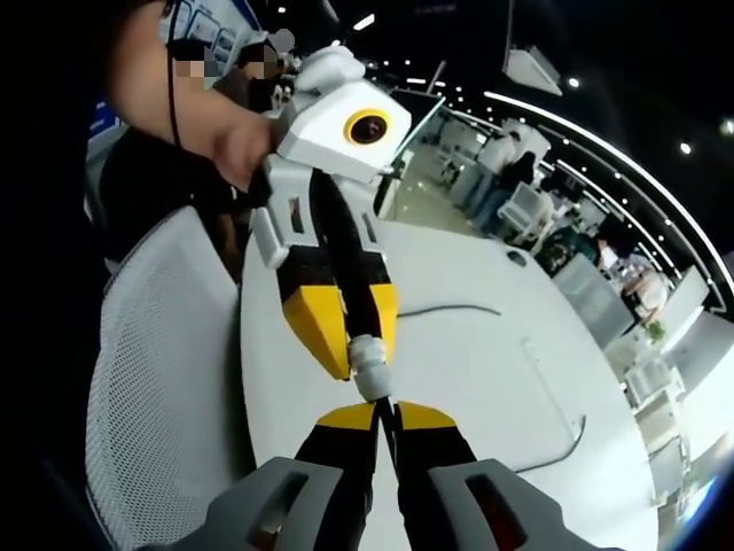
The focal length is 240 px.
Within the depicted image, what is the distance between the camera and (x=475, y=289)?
59.2 cm

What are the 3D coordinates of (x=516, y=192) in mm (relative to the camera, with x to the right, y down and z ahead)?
(1694, -1136, 2462)

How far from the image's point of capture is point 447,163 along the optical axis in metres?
4.05

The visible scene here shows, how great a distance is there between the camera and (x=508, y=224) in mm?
2666

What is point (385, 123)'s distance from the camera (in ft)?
0.38

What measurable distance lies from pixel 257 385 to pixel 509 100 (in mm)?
5301

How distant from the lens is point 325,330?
10.8 cm

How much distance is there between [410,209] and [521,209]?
1382 mm

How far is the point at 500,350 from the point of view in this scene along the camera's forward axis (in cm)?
45.9

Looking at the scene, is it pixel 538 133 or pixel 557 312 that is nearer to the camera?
pixel 557 312

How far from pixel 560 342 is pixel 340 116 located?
2.638ft

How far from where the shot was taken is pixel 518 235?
257.8cm

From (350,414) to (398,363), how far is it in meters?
0.28

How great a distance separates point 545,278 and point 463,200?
9.770 feet

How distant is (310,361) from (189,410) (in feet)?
0.58

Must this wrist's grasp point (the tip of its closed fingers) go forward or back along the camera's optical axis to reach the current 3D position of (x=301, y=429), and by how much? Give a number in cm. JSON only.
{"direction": "forward", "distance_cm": 11.1}

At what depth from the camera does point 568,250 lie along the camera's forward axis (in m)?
1.89

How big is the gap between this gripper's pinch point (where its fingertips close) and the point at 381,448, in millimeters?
187

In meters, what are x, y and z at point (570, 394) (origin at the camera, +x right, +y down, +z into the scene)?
(0.500, 0.283, 0.433)

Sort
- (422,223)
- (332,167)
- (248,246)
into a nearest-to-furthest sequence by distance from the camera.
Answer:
1. (332,167)
2. (248,246)
3. (422,223)

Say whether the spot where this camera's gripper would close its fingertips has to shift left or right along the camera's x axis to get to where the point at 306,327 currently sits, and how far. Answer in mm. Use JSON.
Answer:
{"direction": "left", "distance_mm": 37}

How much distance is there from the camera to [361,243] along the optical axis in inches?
5.52

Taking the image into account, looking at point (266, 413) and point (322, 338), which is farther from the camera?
point (266, 413)

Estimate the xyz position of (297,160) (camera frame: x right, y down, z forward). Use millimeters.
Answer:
(-45, -71, 119)

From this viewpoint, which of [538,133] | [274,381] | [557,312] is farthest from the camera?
[538,133]

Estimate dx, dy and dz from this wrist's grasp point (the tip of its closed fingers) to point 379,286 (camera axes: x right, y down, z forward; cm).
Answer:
(-0.3, -6.1, 1.0)
